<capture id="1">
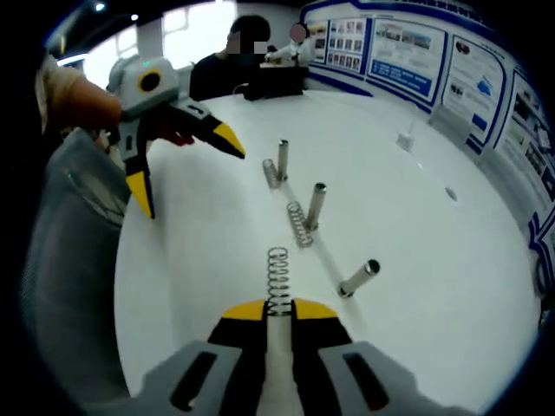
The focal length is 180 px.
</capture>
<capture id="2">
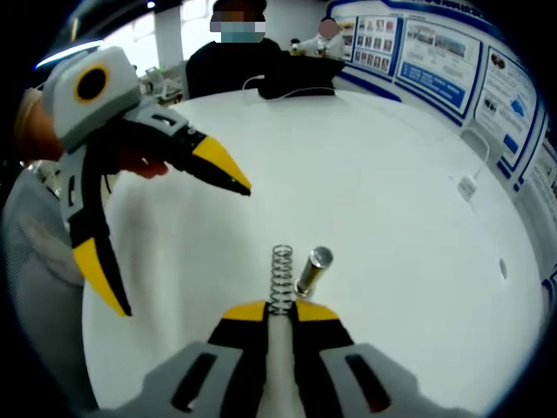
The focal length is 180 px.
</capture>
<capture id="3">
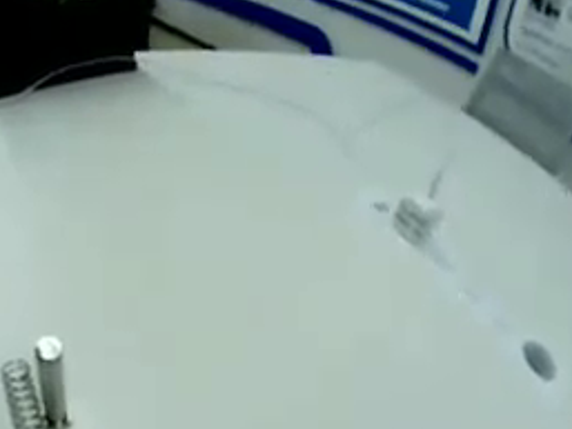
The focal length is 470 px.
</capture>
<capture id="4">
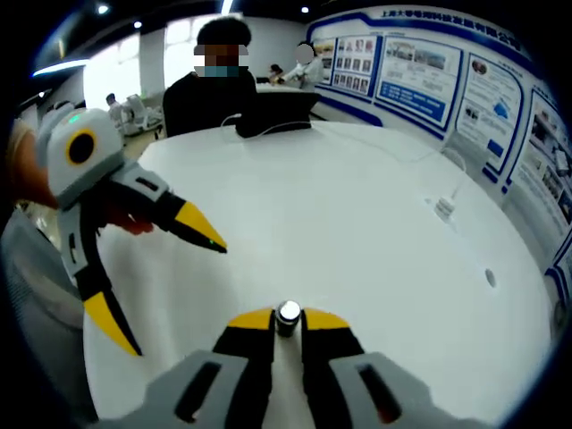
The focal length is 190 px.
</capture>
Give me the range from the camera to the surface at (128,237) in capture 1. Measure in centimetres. Maybe 17.7 centimeters.
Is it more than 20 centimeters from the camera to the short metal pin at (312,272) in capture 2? no
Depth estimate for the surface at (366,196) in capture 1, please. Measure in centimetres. Roughly 23.8 centimeters from the viewpoint.
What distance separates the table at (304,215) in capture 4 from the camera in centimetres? It's about 24.9 centimeters away.
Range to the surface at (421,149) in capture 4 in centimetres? 59.7 centimeters or so.
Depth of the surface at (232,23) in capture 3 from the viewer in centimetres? Estimated at 337.3 centimeters.
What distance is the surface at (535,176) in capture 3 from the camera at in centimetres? Somewhere near 78.6 centimeters.
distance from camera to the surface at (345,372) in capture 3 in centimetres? 27.8 centimeters, roughly.
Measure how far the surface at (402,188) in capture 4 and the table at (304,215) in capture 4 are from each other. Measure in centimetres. About 23.4 centimeters apart.
